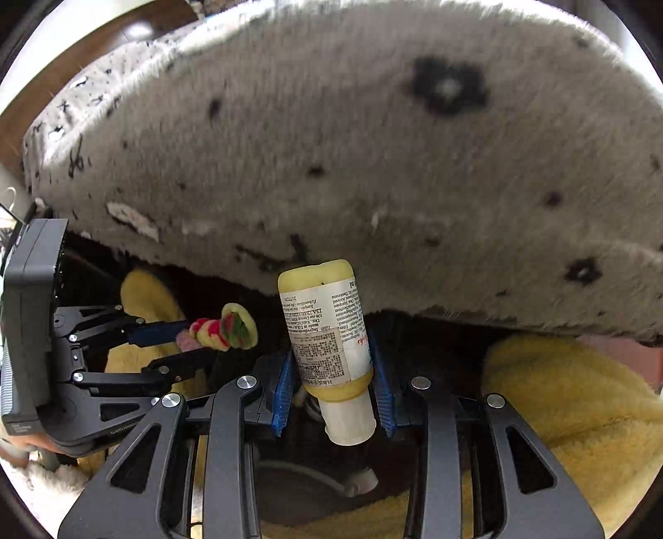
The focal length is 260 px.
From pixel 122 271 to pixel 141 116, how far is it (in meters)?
0.671

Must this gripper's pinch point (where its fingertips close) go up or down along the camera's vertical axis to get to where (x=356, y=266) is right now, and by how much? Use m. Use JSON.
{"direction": "up", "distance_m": 0.040}

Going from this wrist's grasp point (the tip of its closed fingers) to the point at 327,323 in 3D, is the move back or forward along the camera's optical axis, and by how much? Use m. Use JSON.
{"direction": "back", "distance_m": 0.039}

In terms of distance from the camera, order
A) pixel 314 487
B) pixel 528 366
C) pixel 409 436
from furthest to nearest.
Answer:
pixel 314 487 → pixel 528 366 → pixel 409 436

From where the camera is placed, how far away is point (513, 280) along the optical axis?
0.119m

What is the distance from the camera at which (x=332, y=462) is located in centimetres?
33.2

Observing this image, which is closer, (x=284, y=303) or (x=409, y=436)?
(x=409, y=436)

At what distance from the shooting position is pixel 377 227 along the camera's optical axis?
0.122 m

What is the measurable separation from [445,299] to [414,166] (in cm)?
10.5

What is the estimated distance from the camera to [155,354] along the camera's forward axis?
0.252 metres

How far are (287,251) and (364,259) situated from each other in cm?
5.6

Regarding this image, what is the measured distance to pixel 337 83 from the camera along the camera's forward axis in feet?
0.247

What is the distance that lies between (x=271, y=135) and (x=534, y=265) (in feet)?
0.470

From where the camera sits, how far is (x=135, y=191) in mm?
160

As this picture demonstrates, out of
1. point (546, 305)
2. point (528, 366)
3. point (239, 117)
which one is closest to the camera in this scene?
point (239, 117)

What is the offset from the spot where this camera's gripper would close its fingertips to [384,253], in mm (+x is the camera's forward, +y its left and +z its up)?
(10, -28, 47)

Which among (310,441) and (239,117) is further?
(310,441)

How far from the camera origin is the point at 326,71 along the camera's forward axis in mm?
74

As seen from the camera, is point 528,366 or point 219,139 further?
point 528,366

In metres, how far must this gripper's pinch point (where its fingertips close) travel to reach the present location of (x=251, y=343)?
0.068

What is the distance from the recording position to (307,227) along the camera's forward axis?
0.142 m

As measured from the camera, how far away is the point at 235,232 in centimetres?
17.0

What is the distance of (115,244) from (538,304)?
520mm

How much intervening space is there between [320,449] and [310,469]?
0.135ft

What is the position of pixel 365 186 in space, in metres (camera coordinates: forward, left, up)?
(0.104, -0.015, 0.037)

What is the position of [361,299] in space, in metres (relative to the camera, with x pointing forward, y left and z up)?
(0.178, -0.022, -0.019)

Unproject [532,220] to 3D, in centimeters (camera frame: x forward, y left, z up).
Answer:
(8.3, -8.7, 2.3)
